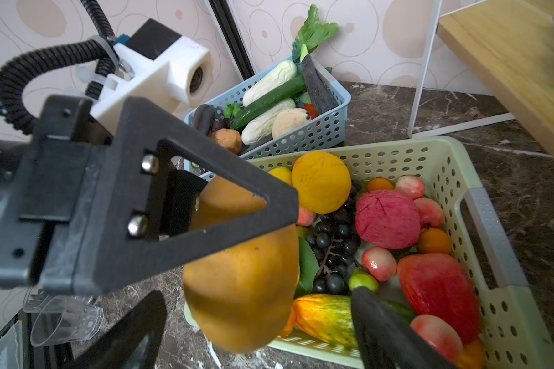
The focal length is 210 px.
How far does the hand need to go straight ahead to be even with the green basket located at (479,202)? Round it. Approx. 10 centimetres
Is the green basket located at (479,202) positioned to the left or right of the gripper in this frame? Right
